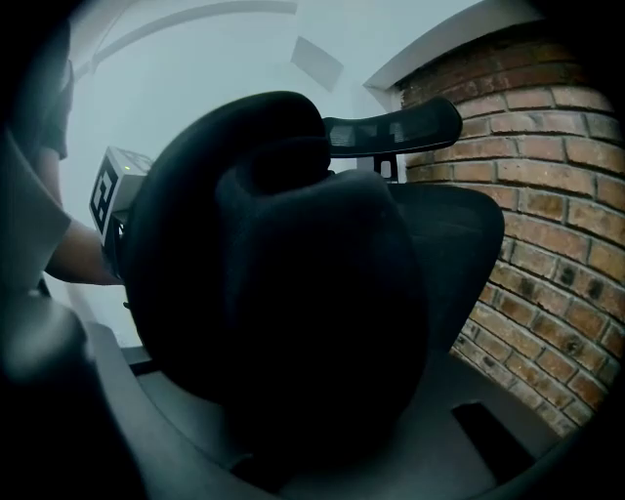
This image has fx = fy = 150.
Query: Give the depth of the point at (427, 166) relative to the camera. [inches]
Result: 13.9
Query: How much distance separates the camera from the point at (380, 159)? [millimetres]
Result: 339
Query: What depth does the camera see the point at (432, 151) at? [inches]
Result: 12.7
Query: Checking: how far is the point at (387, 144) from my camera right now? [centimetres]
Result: 27.7
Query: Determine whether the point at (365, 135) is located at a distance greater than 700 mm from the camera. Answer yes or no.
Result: no
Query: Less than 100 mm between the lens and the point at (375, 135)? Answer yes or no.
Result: no
